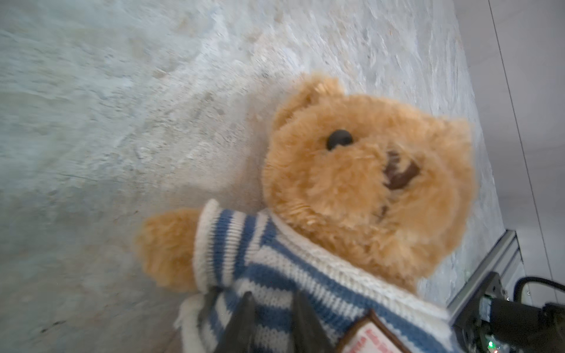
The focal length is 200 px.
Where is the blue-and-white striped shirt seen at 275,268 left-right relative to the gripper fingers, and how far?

right: 0.2 centimeters

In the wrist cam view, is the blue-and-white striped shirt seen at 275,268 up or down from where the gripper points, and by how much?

up: 1.6 centimeters

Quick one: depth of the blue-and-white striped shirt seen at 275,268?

9.1 centimeters

